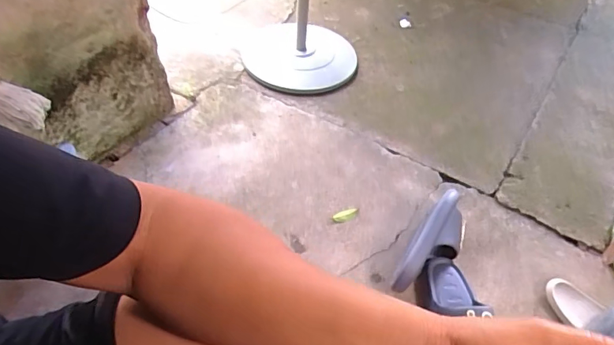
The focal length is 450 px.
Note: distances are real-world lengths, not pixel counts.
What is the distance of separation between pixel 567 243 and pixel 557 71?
773 millimetres

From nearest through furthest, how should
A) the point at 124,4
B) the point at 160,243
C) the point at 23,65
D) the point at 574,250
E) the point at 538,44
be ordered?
the point at 160,243, the point at 23,65, the point at 124,4, the point at 574,250, the point at 538,44

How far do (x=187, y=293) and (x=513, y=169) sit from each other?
3.779ft

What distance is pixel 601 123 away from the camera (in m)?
1.394

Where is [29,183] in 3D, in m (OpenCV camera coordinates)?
(-0.173, 0.007, 0.278)

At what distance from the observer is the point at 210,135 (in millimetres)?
1270

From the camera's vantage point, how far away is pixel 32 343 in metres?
0.432

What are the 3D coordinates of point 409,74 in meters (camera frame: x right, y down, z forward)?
(0.349, -0.333, 1.518)

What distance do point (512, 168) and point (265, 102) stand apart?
2.431 ft

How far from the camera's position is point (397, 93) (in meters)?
1.464

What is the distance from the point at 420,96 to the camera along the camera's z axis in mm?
1498

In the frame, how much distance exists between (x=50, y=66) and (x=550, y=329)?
0.973 meters

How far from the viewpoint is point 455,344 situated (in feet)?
0.927

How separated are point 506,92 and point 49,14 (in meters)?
1.318

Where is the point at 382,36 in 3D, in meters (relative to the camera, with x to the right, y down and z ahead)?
(0.286, -0.514, 1.679)

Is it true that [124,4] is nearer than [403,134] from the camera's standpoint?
Yes

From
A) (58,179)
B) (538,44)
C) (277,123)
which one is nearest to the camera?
(58,179)

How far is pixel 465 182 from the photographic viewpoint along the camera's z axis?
1215 millimetres

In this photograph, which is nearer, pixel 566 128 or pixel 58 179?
pixel 58 179

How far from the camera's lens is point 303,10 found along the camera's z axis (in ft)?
4.708

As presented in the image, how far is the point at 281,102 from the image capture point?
1.365m

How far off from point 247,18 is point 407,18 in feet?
2.066

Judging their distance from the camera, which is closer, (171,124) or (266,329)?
(266,329)
